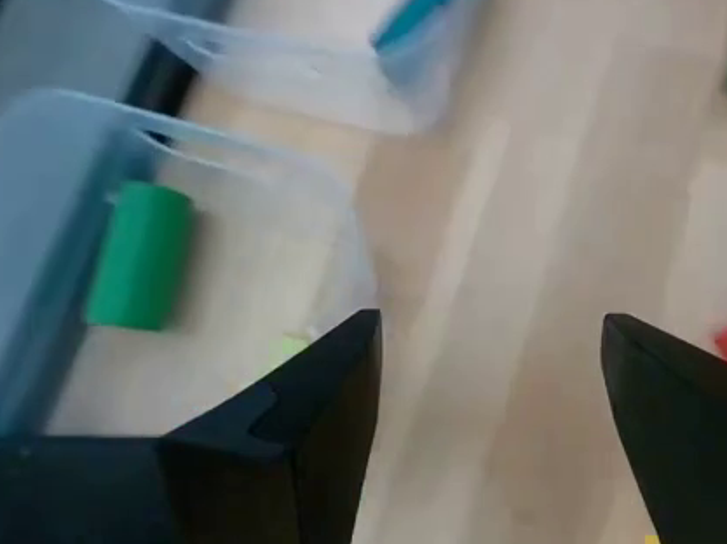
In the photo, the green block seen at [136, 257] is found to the left of the gripper.
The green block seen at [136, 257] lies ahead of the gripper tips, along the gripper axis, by 12 cm.
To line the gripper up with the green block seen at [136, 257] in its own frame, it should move 13 cm to the left and 3 cm down.
